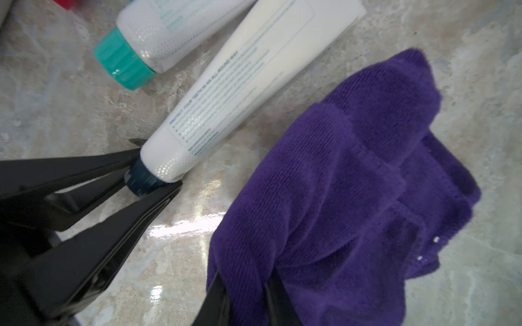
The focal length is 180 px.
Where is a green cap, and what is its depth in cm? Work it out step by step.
Pixel: (115, 53)
Opposite edges: (109, 73), (134, 52)
Span in pixels = √((134 - 109)² + (73 - 52)²) = 33 px
Actual span ≈ 1.9 cm
Distance from the camera = focal length × actual span / span in pixels = 180 × 1.9 / 33 = 10.4 cm
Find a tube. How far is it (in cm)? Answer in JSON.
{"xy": [285, 31], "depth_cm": 10.5}
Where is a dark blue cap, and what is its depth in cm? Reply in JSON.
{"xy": [142, 181], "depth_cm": 11.8}
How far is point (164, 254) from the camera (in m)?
0.16
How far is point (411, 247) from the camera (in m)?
0.13
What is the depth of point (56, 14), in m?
0.12
